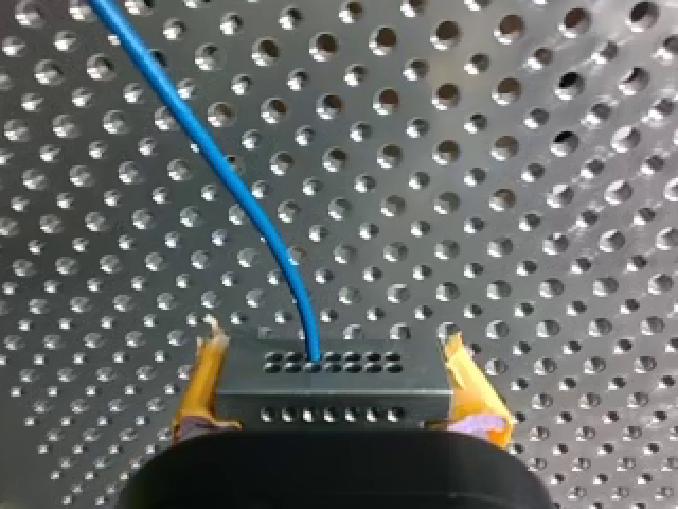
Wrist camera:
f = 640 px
closer: point x=96, y=370 or point x=359, y=372 = point x=359, y=372
depth of point x=49, y=425 (centimeters) = 32
the black connector at x=337, y=384 depth (centimeters) = 11
